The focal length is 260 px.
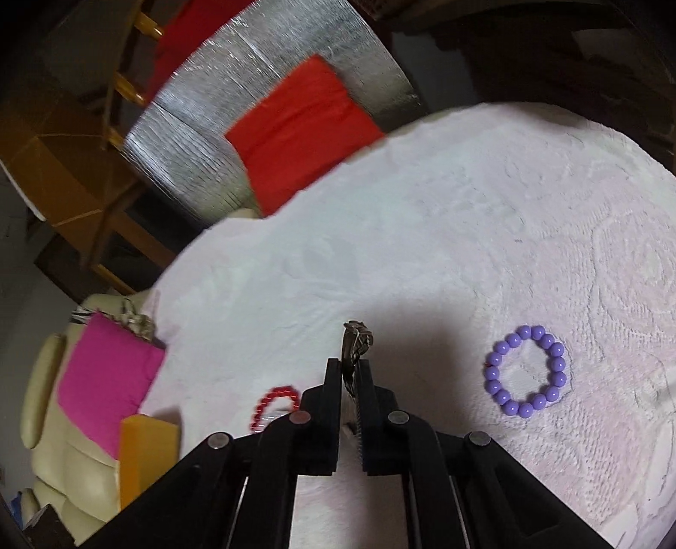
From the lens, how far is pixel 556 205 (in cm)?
16.7

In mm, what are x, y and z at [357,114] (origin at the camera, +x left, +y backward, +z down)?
(-48, -613, -431)

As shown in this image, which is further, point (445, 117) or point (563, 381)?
point (445, 117)

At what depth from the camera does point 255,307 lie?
356 mm

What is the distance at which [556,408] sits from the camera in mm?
95

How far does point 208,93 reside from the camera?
0.659 metres

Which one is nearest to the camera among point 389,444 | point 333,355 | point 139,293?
point 389,444

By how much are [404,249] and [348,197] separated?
0.177 metres

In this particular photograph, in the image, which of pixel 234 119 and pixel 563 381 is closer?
pixel 563 381

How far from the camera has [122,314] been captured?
2.317 ft

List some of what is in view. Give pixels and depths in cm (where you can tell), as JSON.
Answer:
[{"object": "white cloth", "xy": [426, 252], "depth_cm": 22.8}, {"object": "purple bead bracelet", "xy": [526, 372]}, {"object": "metal link bracelet", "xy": [356, 344]}]

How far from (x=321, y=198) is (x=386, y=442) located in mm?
428

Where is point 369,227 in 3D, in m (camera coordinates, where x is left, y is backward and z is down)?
(-0.036, -0.304, -0.054)

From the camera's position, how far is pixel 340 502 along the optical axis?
0.130m

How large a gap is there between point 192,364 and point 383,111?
34.60 inches

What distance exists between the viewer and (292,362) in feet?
0.790

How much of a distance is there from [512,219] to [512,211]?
1.1 centimetres

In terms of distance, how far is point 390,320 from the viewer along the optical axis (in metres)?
0.206
